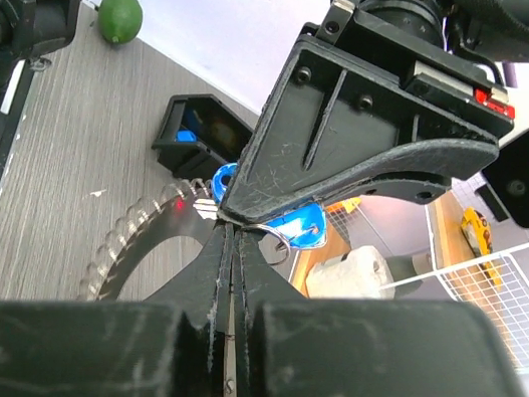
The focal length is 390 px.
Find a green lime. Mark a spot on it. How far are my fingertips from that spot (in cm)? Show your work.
Where the fingertips would meet: at (232, 237), depth: about 14.9 cm
Green lime: at (120, 9), depth: about 56.4 cm
Forward = object depth - fingertip depth = 56.4 - 14.9 = 41.5 cm
Right of the fingertips: about -16.8 cm
Down from the fingertips: about -27.8 cm
Total distance = sqrt(forward^2 + right^2 + down^2) = sqrt(41.5^2 + (-16.8)^2 + (-27.8)^2) = 52.7 cm
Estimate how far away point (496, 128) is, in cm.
16.8
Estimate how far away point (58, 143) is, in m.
0.456
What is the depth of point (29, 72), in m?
0.471
